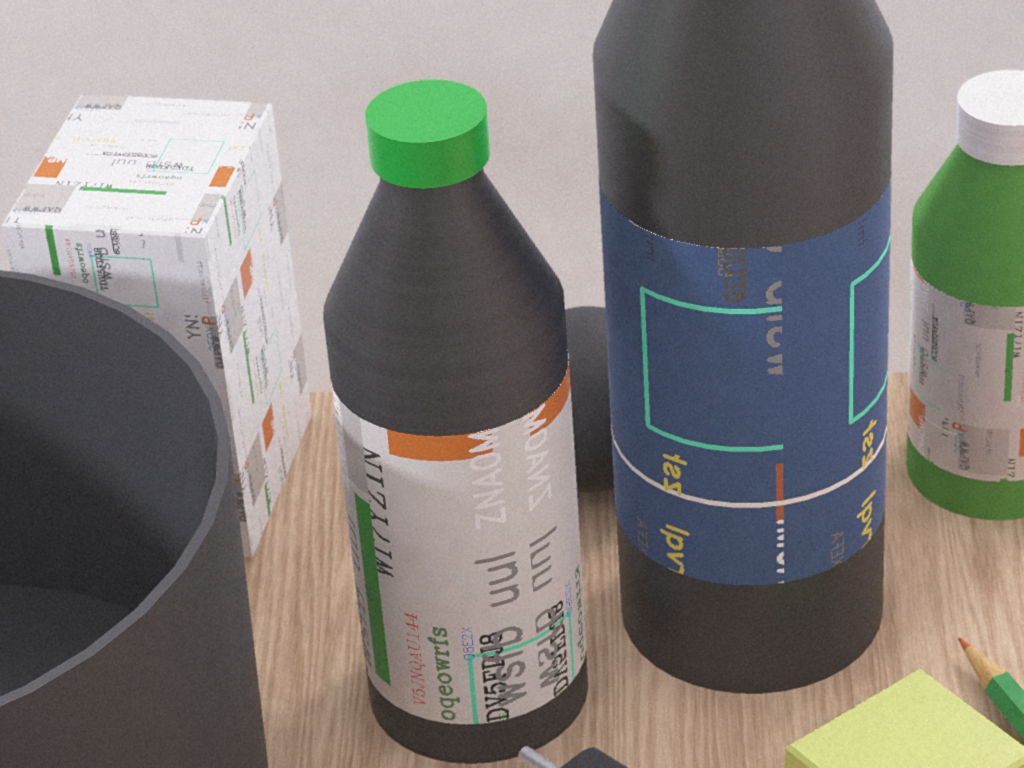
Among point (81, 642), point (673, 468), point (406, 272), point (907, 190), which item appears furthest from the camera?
point (907, 190)

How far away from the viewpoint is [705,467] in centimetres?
76.4

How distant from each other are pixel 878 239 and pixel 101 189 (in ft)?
0.748

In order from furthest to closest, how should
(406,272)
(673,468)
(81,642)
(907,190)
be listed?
(907,190) > (81,642) > (673,468) > (406,272)

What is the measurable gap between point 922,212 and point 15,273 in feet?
0.845

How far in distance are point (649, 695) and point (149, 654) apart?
181 mm

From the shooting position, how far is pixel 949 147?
3.674ft

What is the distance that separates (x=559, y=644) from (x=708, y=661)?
48mm

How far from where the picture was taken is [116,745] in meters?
0.685

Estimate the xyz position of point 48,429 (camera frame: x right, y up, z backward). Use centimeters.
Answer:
(-13.2, -1.3, -82.2)

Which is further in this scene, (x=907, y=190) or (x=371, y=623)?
(x=907, y=190)

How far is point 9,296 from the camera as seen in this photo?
798mm

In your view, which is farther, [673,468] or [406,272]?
[673,468]

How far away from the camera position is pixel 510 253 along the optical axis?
719mm

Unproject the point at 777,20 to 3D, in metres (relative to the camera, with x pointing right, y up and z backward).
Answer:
(0.064, 0.087, -0.694)

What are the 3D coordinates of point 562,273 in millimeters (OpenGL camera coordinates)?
(20, 44, -1160)

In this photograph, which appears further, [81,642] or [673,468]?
[81,642]

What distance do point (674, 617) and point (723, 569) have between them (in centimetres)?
2.7

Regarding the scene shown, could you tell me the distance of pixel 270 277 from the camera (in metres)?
0.869

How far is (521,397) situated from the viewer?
727mm

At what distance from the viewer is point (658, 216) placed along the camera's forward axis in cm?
72.4

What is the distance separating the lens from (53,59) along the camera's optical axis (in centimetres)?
110.8
